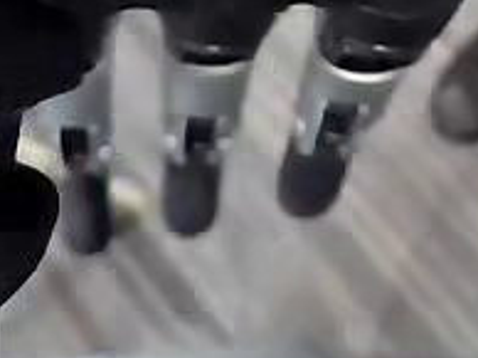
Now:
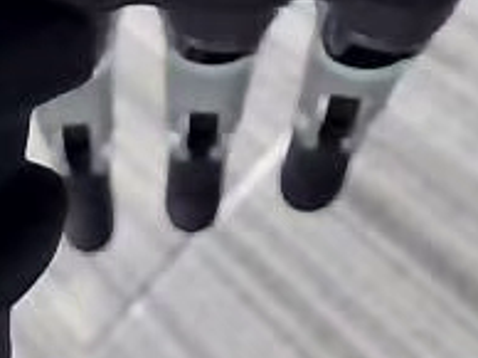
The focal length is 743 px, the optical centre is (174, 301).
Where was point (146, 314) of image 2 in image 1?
out of view
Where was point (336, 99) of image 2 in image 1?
on the gripper
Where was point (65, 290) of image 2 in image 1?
out of view
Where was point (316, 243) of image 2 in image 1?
out of view
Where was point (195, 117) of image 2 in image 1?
on the gripper
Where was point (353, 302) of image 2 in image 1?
out of view
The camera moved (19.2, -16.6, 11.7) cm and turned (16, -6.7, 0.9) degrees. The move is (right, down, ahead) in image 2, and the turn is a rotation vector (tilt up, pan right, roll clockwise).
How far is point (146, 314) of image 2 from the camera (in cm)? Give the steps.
Same point in image 1: out of view, so can't triangulate
Estimated depth ≈ 52.5 cm
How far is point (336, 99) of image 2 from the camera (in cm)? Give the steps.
Same point in image 1: it moves with the camera, so can't triangulate
Estimated depth ≈ 14.2 cm
